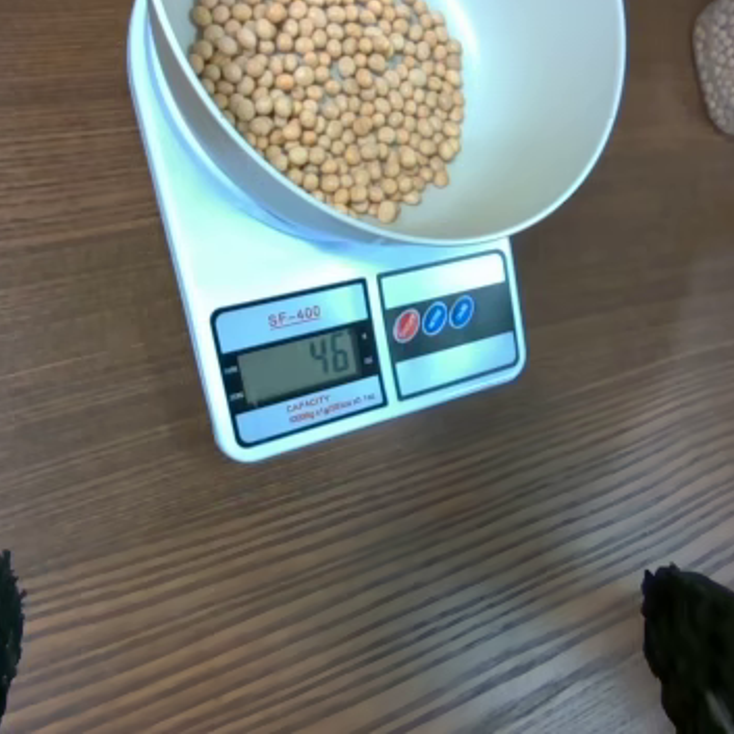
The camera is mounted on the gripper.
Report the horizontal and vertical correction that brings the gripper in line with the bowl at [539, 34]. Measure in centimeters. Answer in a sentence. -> Pointing the fingers straight at the bowl at [539, 34] calls for a shift of 7.4 cm to the right and 7.1 cm up.
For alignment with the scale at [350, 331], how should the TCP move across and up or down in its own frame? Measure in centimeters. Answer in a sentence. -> To line the gripper up with the scale at [350, 331] in its own frame, it should move 0.1 cm to the right and 3.9 cm down.
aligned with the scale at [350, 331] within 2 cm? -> no
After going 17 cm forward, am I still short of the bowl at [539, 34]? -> yes
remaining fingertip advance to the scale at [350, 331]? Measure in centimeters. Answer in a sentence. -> The axial distance from the jaws to the scale at [350, 331] is 18.4 cm.
